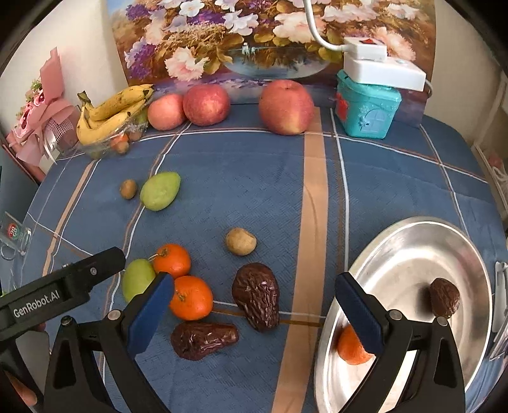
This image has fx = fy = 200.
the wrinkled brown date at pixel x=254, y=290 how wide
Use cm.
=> 3.4cm
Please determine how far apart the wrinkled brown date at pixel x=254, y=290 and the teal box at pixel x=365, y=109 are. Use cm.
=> 24.4cm
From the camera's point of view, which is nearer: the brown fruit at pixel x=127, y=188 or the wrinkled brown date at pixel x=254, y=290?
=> The wrinkled brown date
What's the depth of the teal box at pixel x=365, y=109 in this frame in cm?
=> 19.0cm
